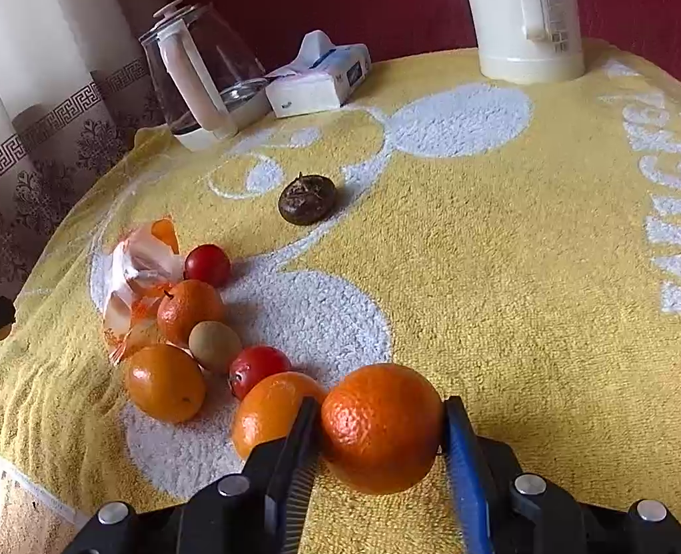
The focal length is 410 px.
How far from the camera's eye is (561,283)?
0.176 metres

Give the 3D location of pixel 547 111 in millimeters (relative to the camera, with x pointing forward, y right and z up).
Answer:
(303, 175, 148)

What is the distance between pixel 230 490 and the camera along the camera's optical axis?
0.076m

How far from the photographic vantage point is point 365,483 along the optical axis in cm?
10.3

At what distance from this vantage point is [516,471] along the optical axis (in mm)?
79

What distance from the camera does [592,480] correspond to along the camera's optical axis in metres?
0.108

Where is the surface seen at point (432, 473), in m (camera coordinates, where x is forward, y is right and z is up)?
(0.134, 0.033, -0.071)

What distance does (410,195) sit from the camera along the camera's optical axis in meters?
0.268

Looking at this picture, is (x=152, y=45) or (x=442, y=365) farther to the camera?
(x=152, y=45)

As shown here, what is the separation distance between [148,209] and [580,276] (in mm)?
414

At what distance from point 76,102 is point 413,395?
938 mm

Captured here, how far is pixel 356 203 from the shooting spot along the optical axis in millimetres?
282

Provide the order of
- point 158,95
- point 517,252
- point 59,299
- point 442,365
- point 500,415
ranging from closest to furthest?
1. point 500,415
2. point 442,365
3. point 517,252
4. point 59,299
5. point 158,95

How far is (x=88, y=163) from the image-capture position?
0.768 metres

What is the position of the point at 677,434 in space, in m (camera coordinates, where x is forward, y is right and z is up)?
(0.104, 0.123, -0.056)

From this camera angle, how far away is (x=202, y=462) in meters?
0.164

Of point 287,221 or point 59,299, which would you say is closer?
point 287,221

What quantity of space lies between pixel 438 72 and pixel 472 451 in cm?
47.9

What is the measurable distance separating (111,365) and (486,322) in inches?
9.45

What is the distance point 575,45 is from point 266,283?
406mm

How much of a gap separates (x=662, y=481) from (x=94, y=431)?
27.8cm

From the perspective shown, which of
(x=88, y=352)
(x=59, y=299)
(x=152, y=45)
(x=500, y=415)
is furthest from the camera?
(x=152, y=45)

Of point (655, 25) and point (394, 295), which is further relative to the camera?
point (655, 25)
